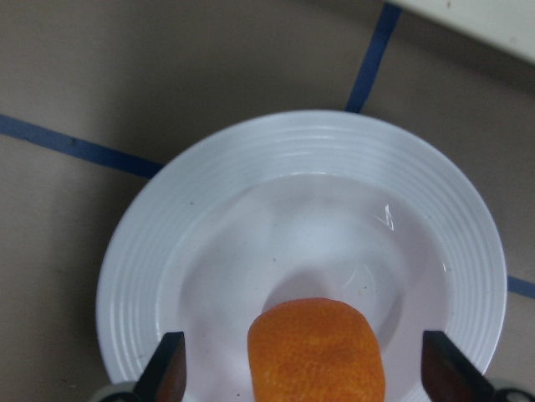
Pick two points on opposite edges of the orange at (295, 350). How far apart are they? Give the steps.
Physical size ≈ 6.5 cm
Edges: (248, 350), (379, 350)
Size in the image = 379 - 248 = 131 px
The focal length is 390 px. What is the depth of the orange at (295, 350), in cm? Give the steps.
Depth = focal length * physical size / size in the image = 390 * 6.5 / 131 = 19.4 cm
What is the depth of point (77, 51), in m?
0.198
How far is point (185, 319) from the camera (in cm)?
22.0
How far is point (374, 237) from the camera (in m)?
0.227
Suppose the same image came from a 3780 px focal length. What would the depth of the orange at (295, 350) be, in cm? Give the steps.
Depth = focal length * physical size / size in the image = 3780 * 6.5 / 131 = 187.6 cm
